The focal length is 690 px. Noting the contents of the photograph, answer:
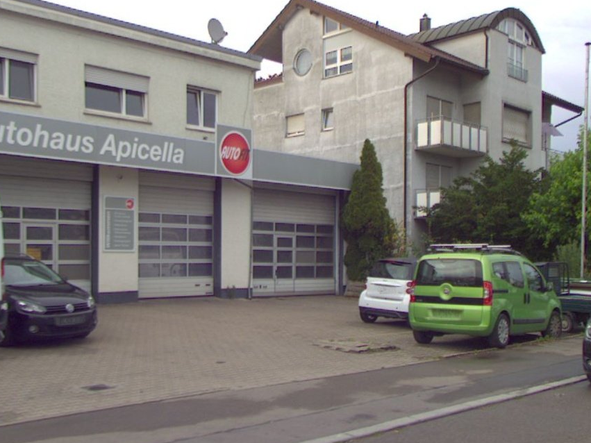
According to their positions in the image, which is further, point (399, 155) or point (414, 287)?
point (399, 155)

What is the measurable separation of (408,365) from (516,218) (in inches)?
680

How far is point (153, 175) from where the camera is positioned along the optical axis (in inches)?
758

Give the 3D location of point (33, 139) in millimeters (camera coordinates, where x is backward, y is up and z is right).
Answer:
(-15388, 1818, -6023)

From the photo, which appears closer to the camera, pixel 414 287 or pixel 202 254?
pixel 414 287

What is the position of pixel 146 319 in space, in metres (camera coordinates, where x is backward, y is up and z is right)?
(-14.59, -2.05, -3.24)

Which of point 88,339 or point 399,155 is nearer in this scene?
point 88,339

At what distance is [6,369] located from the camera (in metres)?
8.77

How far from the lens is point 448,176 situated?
3111 cm

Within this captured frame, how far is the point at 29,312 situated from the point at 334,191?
15308 millimetres

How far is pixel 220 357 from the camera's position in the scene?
10.4 m

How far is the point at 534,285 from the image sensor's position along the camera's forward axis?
14.3 m

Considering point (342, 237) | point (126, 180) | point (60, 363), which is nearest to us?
point (60, 363)

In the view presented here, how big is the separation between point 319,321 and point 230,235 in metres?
5.73

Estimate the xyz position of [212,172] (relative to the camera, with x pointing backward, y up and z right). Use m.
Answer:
(-19.48, 1.33, -2.39)

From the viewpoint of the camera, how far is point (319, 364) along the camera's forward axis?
33.3ft

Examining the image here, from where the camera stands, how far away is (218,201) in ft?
68.3

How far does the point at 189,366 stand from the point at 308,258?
1432 centimetres

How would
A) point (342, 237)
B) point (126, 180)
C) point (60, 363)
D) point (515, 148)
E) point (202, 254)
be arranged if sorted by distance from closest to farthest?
point (60, 363) → point (126, 180) → point (202, 254) → point (342, 237) → point (515, 148)

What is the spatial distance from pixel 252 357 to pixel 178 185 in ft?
33.4

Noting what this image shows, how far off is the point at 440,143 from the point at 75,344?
2031cm

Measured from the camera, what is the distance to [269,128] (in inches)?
1362

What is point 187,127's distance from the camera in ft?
65.1
